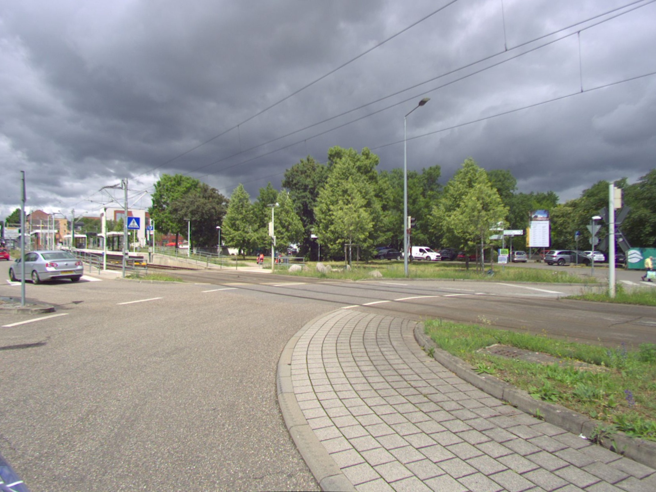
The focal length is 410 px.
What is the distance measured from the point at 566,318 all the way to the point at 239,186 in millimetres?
43932

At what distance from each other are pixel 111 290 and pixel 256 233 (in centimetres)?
3406

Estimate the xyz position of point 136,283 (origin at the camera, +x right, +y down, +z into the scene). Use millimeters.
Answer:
(-8411, 1582, 17500)

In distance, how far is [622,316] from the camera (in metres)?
9.14

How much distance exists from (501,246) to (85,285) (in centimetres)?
2643

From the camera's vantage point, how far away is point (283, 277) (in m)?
23.1

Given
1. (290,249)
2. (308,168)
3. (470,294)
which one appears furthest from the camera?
(308,168)

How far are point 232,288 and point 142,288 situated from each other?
140 inches

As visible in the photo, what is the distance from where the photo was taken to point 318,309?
32.2 ft

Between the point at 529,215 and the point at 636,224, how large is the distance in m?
14.6

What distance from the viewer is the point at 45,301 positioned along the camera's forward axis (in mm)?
11839

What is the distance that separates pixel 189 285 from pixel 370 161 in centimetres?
3563

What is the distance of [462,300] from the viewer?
12.1m

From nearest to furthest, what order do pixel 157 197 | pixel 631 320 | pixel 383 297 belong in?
pixel 631 320 < pixel 383 297 < pixel 157 197

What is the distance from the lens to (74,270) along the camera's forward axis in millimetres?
16861

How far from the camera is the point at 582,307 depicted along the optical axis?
10.6m

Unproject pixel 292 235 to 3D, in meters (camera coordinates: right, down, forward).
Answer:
(-3.58, -0.97, 40.31)

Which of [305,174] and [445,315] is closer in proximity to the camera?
[445,315]

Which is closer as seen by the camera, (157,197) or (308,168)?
(308,168)

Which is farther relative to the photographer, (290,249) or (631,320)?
(290,249)

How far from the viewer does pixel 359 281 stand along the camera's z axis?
1942 centimetres

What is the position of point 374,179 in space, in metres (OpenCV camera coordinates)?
(5.38, -7.65, 48.64)

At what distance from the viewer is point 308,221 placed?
45404mm
